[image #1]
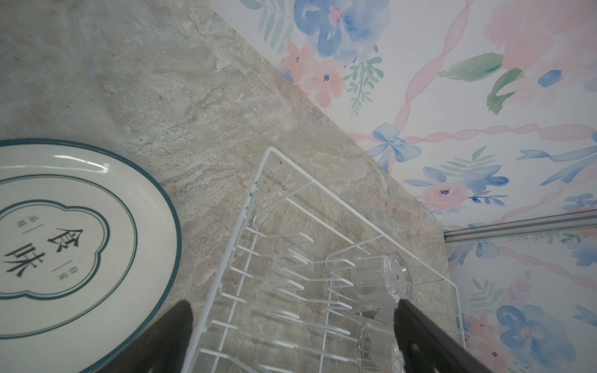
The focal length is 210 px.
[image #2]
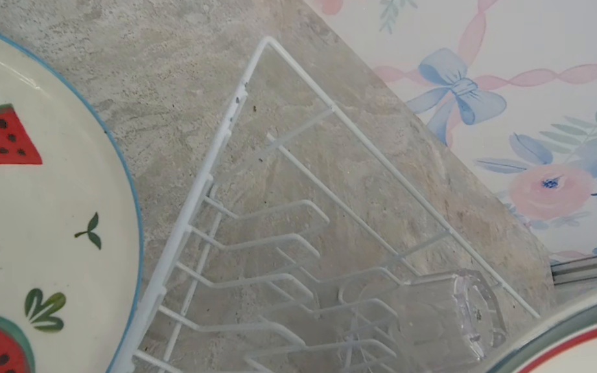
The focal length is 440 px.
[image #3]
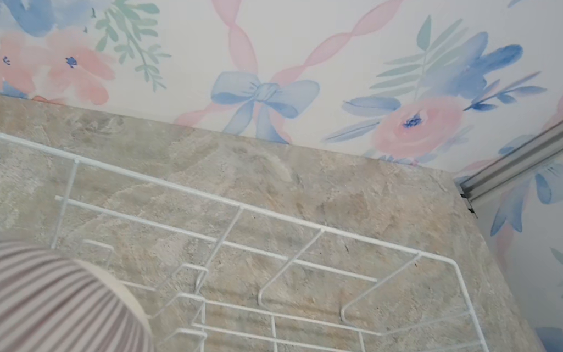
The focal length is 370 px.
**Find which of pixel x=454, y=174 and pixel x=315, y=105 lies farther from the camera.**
Between pixel x=315, y=105 and pixel x=454, y=174, the one that lies farther from the camera is pixel x=454, y=174.

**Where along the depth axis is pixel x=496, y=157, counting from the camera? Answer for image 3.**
Measured from the camera, pixel x=496, y=157 is 0.784 m away.

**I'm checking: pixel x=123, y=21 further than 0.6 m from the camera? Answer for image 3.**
No

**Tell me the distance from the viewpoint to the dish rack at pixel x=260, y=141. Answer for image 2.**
The dish rack at pixel x=260, y=141 is at a depth of 0.387 m.

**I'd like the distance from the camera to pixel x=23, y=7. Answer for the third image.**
The camera sees pixel x=23, y=7 at a depth of 0.308 m.

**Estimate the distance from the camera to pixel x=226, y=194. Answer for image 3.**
Pixel x=226, y=194 sits 0.465 m from the camera.

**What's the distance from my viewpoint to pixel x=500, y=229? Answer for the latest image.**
The distance between the camera and pixel x=500, y=229 comes out to 0.803 m.

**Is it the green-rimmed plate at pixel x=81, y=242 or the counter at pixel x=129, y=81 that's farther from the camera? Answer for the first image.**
Depth comparison of the green-rimmed plate at pixel x=81, y=242 and the counter at pixel x=129, y=81: the farther is the counter.

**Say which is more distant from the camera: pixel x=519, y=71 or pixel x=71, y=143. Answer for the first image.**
In terms of distance to the camera, between pixel x=519, y=71 and pixel x=71, y=143 the larger belongs to pixel x=519, y=71.

